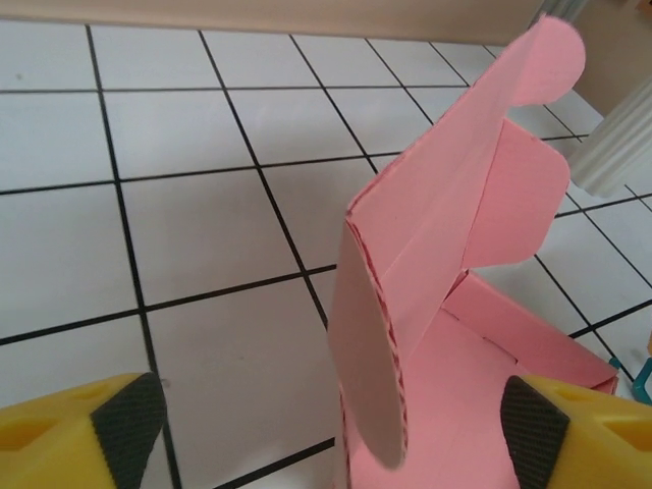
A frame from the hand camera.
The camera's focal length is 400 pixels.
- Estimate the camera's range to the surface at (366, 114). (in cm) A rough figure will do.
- About 39 cm from the camera.
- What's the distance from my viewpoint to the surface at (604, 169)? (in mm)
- That's 392 mm.
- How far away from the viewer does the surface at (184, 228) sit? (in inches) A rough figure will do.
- It's roughly 10 in from the lens.
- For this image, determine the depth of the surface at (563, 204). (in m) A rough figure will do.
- 0.39 m.
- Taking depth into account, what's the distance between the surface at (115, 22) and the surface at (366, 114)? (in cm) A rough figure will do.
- I get 25 cm.
